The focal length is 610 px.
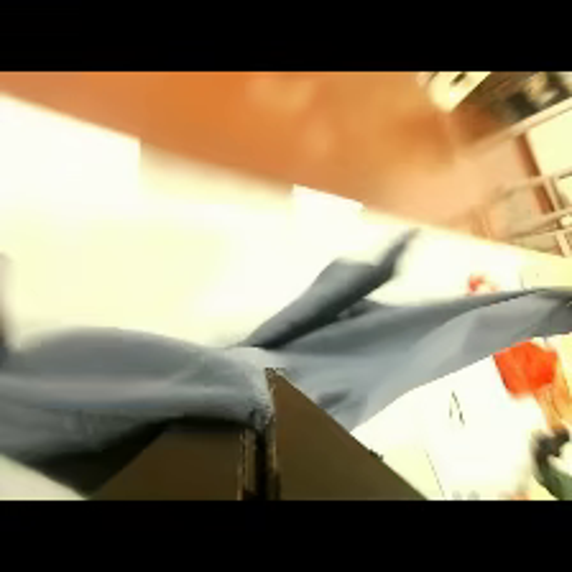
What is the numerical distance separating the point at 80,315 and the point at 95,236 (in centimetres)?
9.1

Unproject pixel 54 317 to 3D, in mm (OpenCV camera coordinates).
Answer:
(-196, 21, 569)

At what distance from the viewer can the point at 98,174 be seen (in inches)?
26.26

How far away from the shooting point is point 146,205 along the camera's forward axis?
2.290 feet

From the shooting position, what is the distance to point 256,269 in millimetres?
816

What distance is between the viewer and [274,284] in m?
0.834

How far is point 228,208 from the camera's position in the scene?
0.812 metres

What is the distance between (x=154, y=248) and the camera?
69.1 centimetres

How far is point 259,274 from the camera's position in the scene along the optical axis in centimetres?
81.5

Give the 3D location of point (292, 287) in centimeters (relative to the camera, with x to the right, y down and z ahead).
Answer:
(3.7, -1.2, 86.1)

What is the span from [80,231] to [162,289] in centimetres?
11.3

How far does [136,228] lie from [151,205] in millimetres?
41

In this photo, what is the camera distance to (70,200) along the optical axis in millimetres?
625

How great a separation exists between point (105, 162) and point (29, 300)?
0.668 feet

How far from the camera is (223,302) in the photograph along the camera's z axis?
748 mm

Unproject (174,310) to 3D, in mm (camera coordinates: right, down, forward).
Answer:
(-102, 16, 686)

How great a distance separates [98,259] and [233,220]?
0.234 metres

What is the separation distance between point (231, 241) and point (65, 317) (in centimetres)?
27.7
